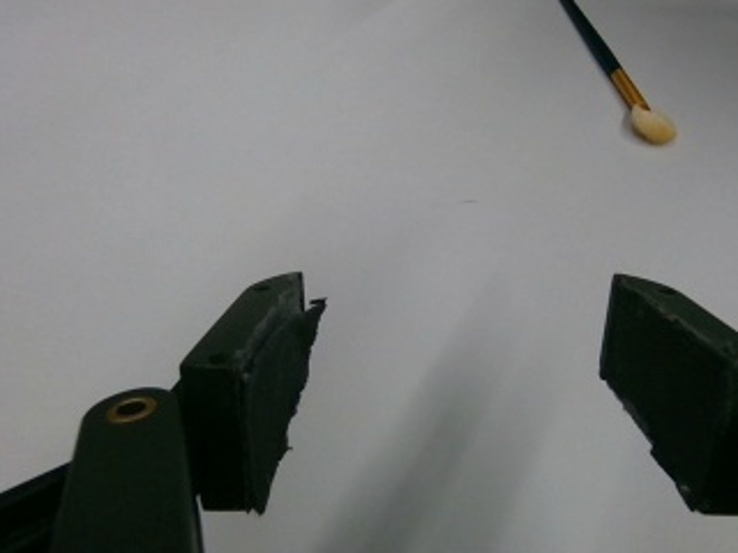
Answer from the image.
[request] Work out how far the brush at (619, 77) is from the point at (723, 233). Measure in millimeters. Answer in JSON.
[reply] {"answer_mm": 110}
[request] Looking at this photo, what's the depth of the brush at (619, 77)? Measure in millimeters. Answer in JSON.
[reply] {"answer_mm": 267}
[request] Nearer to camera: the point at (259, 362), or the point at (723, 233)? Answer in JSON.
[reply] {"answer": "point at (259, 362)"}
[request] Which is closest to the camera between the point at (197, 178) and the point at (354, 95)? Answer in JSON.
[reply] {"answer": "point at (197, 178)"}
[request] Depth estimate for the point at (81, 171), please. Measure in millimeters. Answer in JSON.
[reply] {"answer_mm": 226}
[request] Camera-to-point at (102, 150) range? Measure in millimeters. Answer in JSON.
[reply] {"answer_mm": 234}
[request] What is the depth value of the point at (298, 100)? Measure in millimeters. Answer in JSON.
[reply] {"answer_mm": 256}
